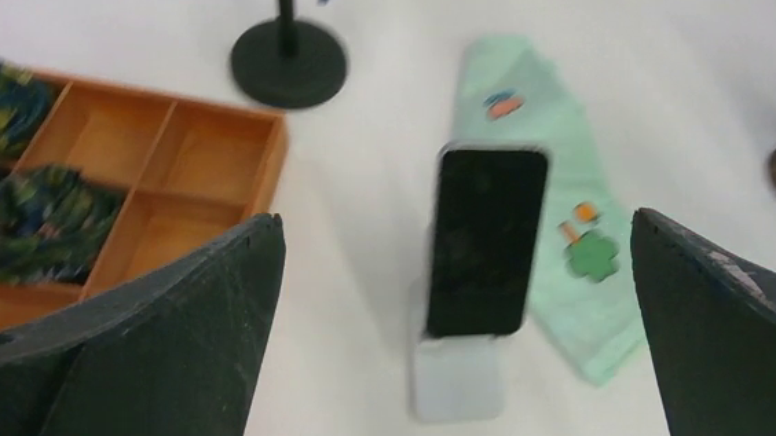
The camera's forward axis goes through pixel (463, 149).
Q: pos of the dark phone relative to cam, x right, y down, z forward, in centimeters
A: [1.7, 1.9, 36.1]
